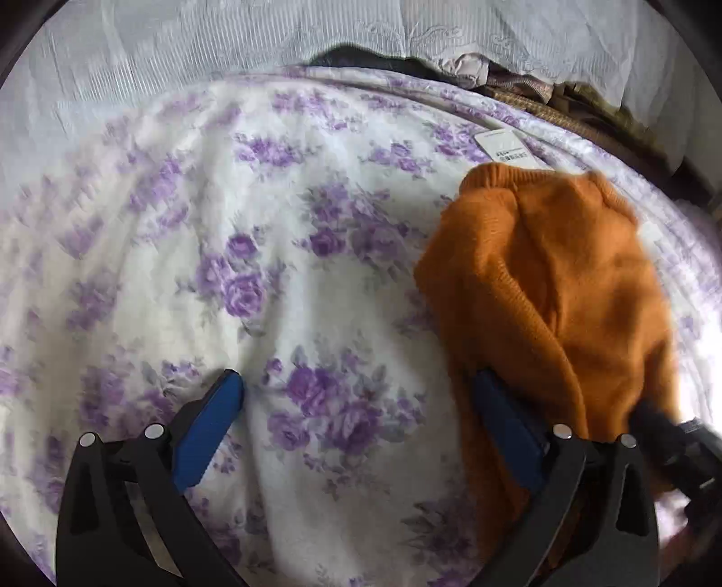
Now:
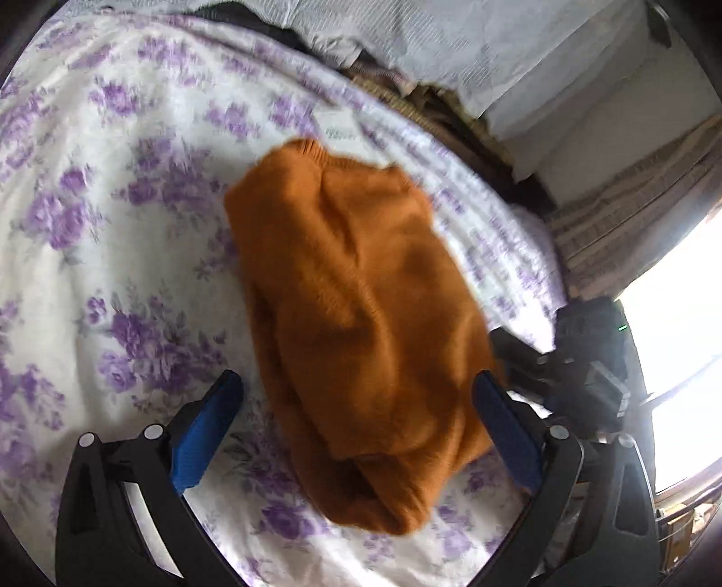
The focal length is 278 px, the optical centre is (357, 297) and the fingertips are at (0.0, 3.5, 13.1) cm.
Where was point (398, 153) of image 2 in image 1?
[569, 166]
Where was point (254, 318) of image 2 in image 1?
[458, 373]
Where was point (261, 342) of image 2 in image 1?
[465, 399]
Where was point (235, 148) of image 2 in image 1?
[414, 185]
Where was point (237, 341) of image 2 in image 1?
[438, 398]
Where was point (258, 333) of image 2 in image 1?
[462, 390]
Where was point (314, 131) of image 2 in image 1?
[486, 155]
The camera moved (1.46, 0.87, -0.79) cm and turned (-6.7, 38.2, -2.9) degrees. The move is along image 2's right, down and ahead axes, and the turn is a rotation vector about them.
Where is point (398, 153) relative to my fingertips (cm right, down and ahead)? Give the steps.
Same point in image 1: (569, 166)
Lens distortion: too large to triangulate
Depth by eye ≈ 29.4 cm
Right of the camera ≈ 4.9 cm
Down from the camera ≈ -17.0 cm
From the fingertips = (right, down, depth) - fingertips = (4.9, -17.0, 29.4) - (0.0, 3.5, 13.1) = (4.9, -20.5, 16.3) cm
Is that point where the fingertips would close? no
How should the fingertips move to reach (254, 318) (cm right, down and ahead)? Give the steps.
Same point in image 1: (458, 373)
Lens distortion: too large to triangulate
Depth by eye ≈ 11.4 cm
Right of the camera ≈ -4.4 cm
Down from the camera ≈ 0.9 cm
From the fingertips = (right, down, depth) - fingertips = (-4.4, 0.9, 11.4) - (0.0, 3.5, 13.1) = (-4.4, -2.6, -1.7) cm
Is that point where the fingertips would close? no
